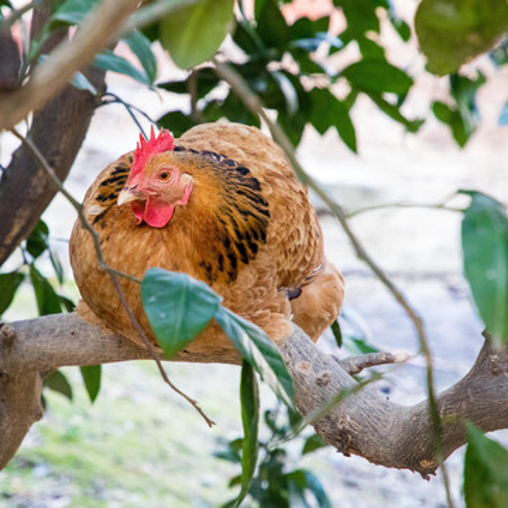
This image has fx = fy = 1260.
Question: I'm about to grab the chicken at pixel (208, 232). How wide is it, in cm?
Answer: 28.0cm or so.

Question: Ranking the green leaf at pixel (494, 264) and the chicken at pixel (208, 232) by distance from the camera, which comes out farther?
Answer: The chicken, by depth.

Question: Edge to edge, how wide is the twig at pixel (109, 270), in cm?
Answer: 0.7cm wide.

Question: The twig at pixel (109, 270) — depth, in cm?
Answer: The camera is 102.9cm from the twig at pixel (109, 270).

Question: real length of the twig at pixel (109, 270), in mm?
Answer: Estimated 296mm.

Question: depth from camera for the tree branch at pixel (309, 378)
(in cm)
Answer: 140.3cm from the camera.

